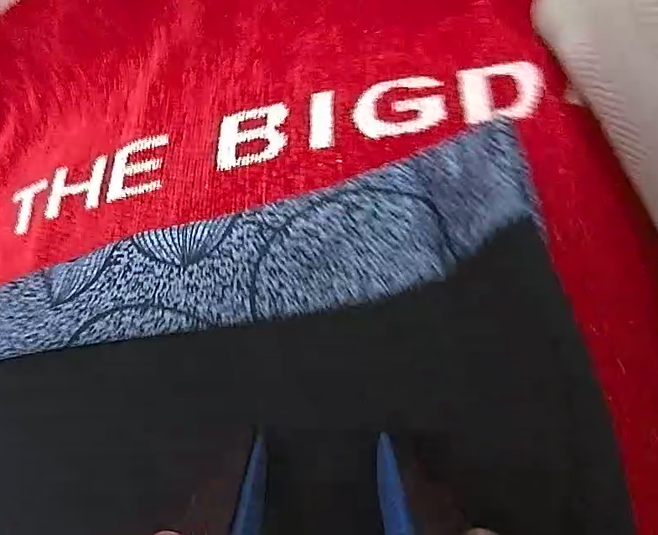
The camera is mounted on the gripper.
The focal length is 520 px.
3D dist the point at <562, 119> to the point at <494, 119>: 2 cm
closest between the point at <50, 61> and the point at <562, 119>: the point at <562, 119>
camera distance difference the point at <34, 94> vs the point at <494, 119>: 7 cm
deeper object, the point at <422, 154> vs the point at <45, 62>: the point at <45, 62>
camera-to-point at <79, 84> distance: 22 cm
